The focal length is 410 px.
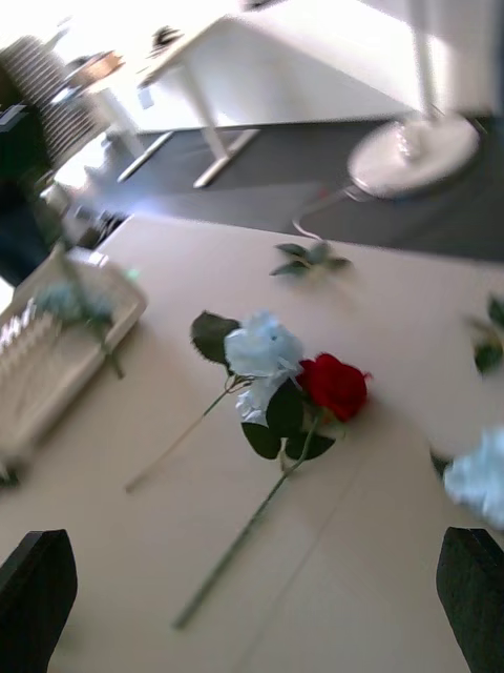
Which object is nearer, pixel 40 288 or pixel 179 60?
pixel 40 288

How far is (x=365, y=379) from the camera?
1.673 feet

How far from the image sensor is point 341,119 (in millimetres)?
2409

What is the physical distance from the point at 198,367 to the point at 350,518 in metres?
0.323

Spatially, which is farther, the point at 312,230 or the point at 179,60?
the point at 179,60

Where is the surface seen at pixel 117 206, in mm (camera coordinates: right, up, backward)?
(-1003, 1016, -3182)

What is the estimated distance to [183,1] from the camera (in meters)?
2.409

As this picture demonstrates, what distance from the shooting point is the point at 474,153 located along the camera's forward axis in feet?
5.870

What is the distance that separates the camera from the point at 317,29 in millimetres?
2060

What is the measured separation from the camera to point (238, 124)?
299.0 centimetres

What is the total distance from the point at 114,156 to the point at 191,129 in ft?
3.147

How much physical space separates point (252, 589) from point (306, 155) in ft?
7.934

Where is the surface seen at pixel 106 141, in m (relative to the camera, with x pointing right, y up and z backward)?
(-1.470, 2.061, -4.297)

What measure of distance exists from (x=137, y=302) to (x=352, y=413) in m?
0.464

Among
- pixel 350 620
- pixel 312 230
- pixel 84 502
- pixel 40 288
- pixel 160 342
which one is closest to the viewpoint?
pixel 350 620

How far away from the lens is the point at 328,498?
442 millimetres

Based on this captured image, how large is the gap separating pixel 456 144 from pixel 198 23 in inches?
65.77

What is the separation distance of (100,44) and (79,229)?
2178mm

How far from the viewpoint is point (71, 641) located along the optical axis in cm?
47.0

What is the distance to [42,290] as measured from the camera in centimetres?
82.9

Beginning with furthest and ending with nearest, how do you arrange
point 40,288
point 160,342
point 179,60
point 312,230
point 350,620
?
point 179,60 > point 312,230 > point 40,288 > point 160,342 > point 350,620

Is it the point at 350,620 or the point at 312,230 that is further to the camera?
the point at 312,230

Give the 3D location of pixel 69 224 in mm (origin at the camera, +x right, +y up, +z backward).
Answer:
(-857, 549, -1989)
